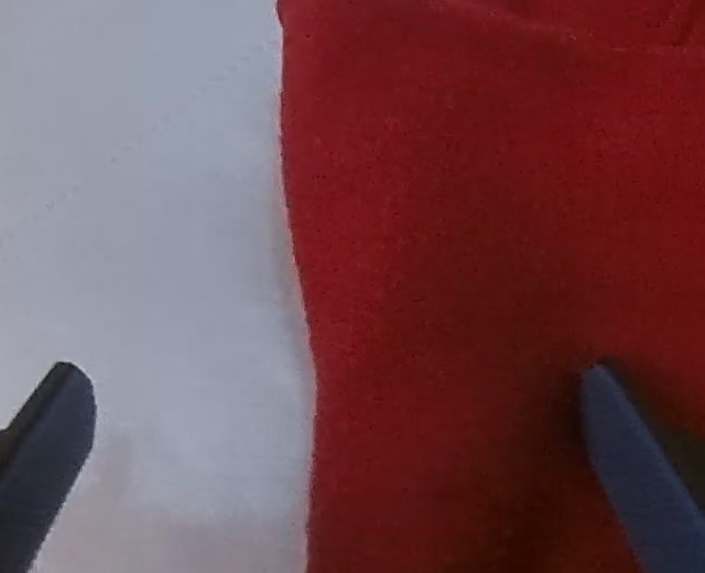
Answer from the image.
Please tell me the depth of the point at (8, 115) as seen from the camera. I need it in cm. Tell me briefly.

In this image, the depth of the point at (8, 115) is roughly 22.8 centimeters.

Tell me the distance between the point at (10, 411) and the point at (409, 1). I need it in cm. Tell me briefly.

The point at (10, 411) and the point at (409, 1) sit about 14.8 centimeters from each other.

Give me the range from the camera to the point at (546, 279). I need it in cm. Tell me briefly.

The z-distance from the camera to the point at (546, 279) is 12.6 centimeters.

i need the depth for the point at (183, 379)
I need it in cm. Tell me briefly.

The point at (183, 379) lies at roughly 16.0 centimeters from the camera.

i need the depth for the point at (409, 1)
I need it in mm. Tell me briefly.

The camera is separated from the point at (409, 1) by 148 millimeters.

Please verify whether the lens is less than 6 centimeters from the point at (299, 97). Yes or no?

no

